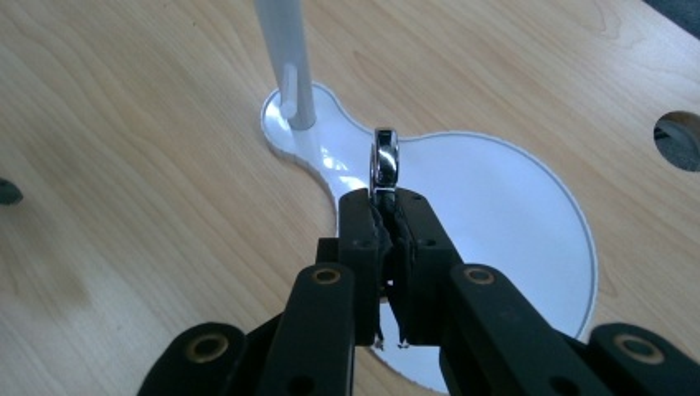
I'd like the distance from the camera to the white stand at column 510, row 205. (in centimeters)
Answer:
24.0 centimetres
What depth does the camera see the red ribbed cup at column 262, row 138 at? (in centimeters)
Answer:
red ribbed cup not found
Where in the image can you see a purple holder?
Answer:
can't see any purple holder
